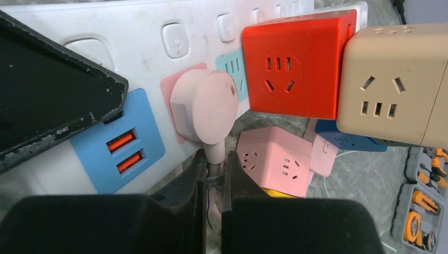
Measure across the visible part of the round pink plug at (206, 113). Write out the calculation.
Actual span ≈ 3.5 cm
Edge pixels: (169, 103), (234, 122)
Apparent span = √((234 - 169)² + (122 - 103)²) = 68 px
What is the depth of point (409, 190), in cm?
47.0
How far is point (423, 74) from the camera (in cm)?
10.3
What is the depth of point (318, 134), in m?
0.29
